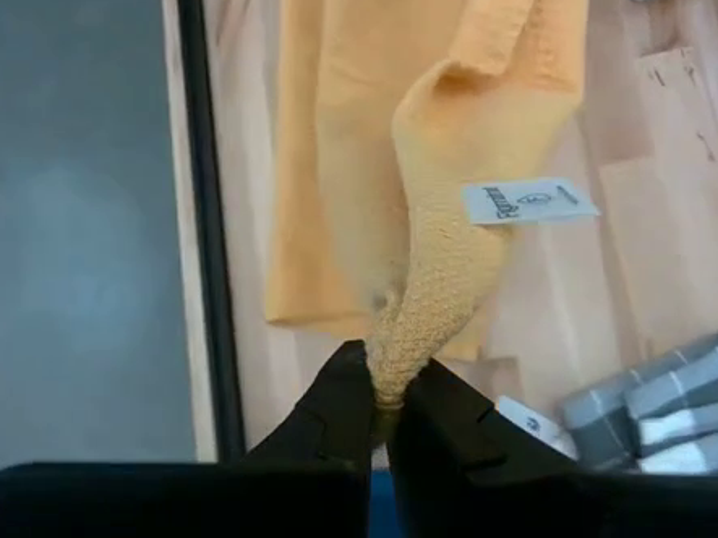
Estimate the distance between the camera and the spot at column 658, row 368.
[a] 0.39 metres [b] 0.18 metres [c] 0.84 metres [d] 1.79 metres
a
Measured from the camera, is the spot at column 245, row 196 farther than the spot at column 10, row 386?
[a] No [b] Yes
a
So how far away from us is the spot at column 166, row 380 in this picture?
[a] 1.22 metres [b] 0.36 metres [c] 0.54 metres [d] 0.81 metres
a
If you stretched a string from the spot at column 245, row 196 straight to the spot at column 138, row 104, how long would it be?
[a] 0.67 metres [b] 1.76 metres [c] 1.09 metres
c
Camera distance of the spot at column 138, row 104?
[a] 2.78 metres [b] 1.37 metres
b
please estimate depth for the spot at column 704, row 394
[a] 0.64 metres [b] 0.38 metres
b
